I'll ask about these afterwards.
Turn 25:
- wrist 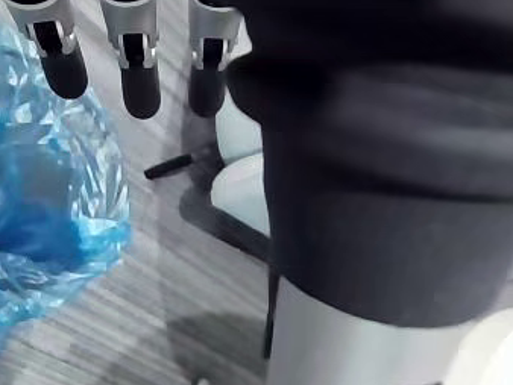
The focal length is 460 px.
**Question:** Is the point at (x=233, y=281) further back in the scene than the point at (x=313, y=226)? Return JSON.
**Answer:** {"estimate": true}

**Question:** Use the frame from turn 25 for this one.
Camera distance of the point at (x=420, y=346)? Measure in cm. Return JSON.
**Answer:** {"estimate_cm": 7.8}

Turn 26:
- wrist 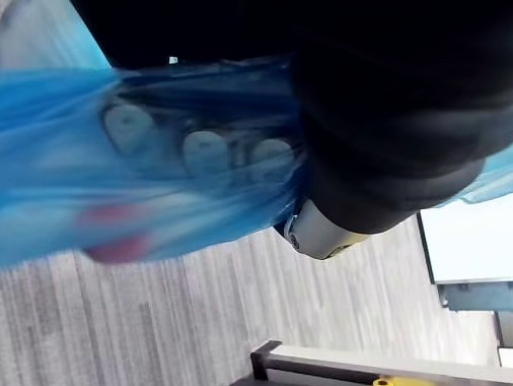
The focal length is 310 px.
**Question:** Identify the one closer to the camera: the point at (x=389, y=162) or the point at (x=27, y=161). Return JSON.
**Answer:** {"estimate": "point at (x=389, y=162)"}

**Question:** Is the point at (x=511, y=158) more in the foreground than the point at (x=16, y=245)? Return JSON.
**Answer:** {"estimate": false}

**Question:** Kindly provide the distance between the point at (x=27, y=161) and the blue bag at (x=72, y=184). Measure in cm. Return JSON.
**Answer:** {"estimate_cm": 1.2}

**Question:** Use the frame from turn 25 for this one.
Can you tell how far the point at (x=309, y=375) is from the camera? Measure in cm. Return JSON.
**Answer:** {"estimate_cm": 8.5}

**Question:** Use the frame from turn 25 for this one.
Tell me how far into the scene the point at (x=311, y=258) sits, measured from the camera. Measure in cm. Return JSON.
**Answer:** {"estimate_cm": 7.5}

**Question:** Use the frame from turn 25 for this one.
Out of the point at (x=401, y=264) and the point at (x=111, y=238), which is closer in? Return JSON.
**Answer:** {"estimate": "point at (x=401, y=264)"}

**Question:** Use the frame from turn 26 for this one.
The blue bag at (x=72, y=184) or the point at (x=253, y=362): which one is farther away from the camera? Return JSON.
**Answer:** {"estimate": "point at (x=253, y=362)"}

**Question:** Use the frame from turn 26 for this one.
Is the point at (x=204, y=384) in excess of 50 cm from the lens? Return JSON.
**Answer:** {"estimate": true}

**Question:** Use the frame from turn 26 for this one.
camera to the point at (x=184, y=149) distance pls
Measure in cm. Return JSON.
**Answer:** {"estimate_cm": 9.0}

